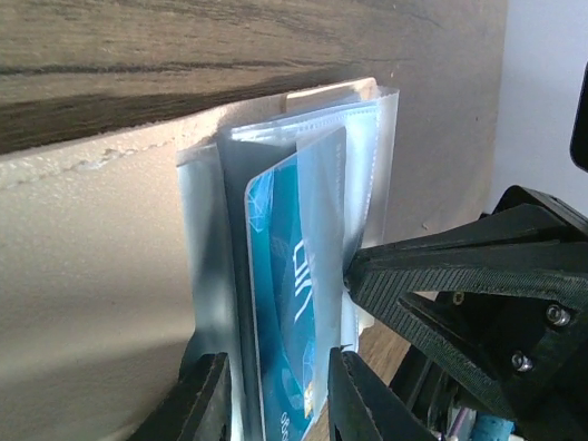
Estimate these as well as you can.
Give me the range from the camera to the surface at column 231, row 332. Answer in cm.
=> 10.1 centimetres
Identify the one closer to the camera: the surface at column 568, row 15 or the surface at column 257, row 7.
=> the surface at column 257, row 7
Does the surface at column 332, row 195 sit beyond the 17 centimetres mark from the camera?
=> no
